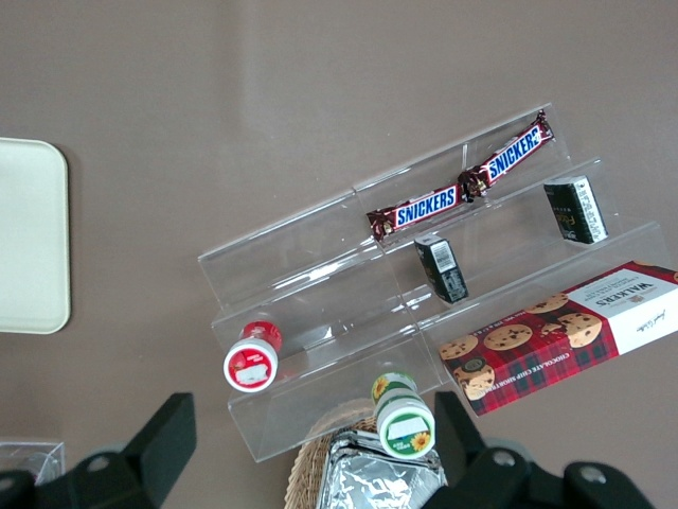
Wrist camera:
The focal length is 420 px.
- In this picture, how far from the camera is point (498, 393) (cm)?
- 37.7 cm.
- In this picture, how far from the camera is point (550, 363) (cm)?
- 37.9 cm.
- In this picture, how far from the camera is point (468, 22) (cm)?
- 55.8 cm.
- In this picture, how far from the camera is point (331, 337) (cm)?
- 60.2 cm.
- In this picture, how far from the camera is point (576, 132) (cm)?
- 58.6 cm.
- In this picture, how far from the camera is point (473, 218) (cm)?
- 59.4 cm.
